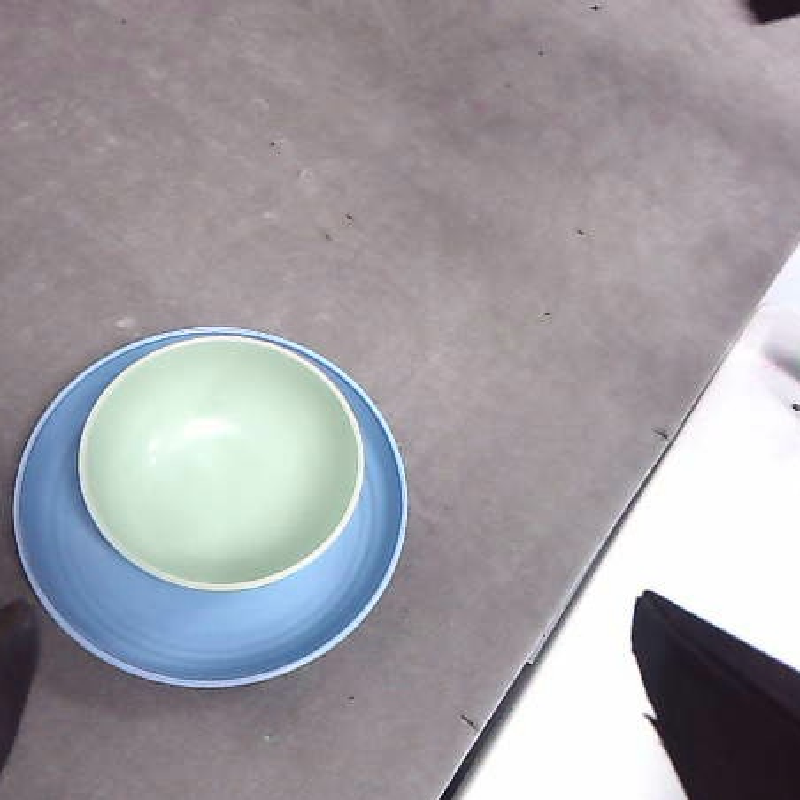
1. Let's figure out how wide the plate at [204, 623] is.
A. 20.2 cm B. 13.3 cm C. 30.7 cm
A
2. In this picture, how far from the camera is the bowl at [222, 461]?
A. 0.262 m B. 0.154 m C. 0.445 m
C
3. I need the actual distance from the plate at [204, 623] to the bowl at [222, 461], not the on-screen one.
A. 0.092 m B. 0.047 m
A
